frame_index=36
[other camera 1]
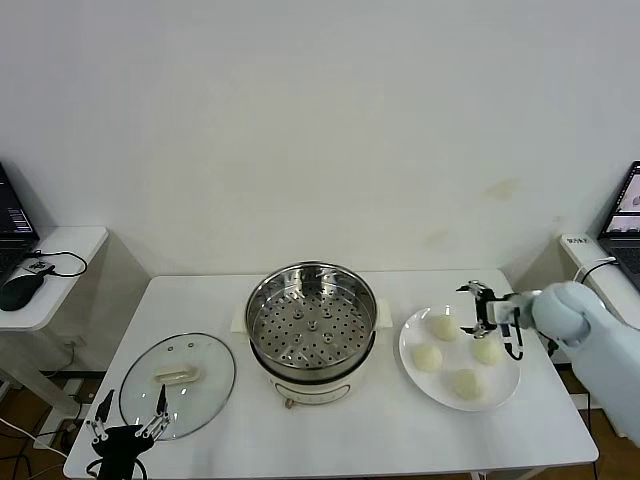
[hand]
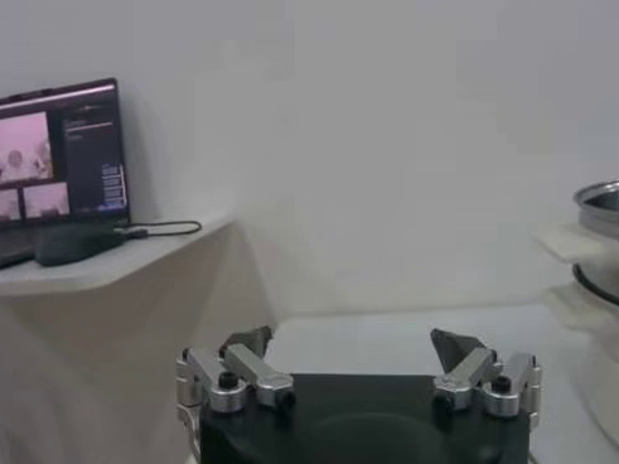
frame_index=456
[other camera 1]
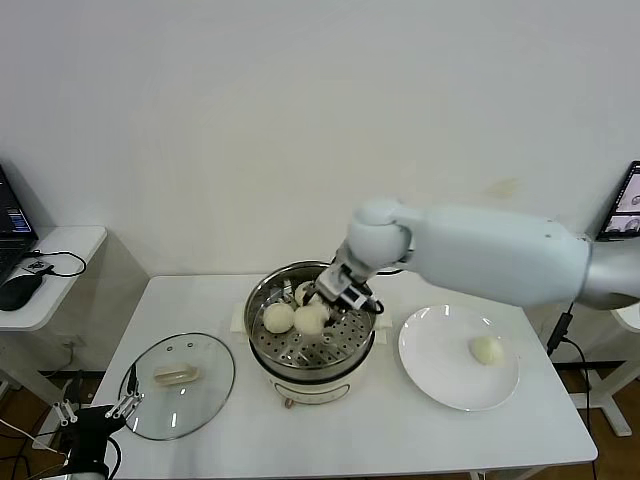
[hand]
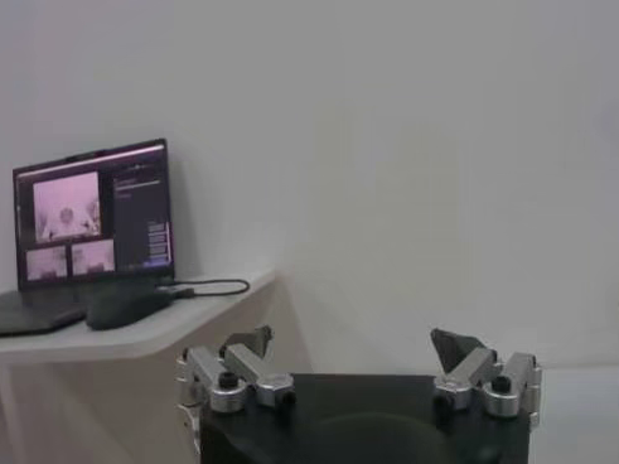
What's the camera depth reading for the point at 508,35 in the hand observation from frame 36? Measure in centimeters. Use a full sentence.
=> The photo places the point at 508,35 in the hand observation from frame 36 at a depth of 60.6 centimeters.
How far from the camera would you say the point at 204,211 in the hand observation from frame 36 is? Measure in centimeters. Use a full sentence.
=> The distance from the camera to the point at 204,211 in the hand observation from frame 36 is 75.7 centimeters.
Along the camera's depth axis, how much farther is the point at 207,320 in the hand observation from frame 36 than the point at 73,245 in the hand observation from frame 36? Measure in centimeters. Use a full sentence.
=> The additional distance from the camera to the point at 207,320 in the hand observation from frame 36, beyond the point at 73,245 in the hand observation from frame 36, is 30.1 centimeters.
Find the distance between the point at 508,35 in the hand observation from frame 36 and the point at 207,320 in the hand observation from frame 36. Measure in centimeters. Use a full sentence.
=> Taking depth into account, the point at 508,35 in the hand observation from frame 36 and the point at 207,320 in the hand observation from frame 36 are 70.4 centimeters apart.
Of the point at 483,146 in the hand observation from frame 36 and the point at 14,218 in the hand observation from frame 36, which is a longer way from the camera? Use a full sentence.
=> Seen from the camera, of the point at 483,146 in the hand observation from frame 36 and the point at 14,218 in the hand observation from frame 36 the further one is the point at 14,218 in the hand observation from frame 36.
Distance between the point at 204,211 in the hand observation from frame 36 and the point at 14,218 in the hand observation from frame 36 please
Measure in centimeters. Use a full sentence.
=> Measured in 3D, the distance from the point at 204,211 in the hand observation from frame 36 to the point at 14,218 in the hand observation from frame 36 is 35.4 centimeters.
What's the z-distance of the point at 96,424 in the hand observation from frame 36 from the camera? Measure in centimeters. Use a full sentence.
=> From where the picture was taken, the point at 96,424 in the hand observation from frame 36 is about 89.5 centimeters away.
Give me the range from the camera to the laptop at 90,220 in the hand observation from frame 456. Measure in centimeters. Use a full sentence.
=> By my estimate, the laptop at 90,220 in the hand observation from frame 456 is 78.0 centimeters from the camera.
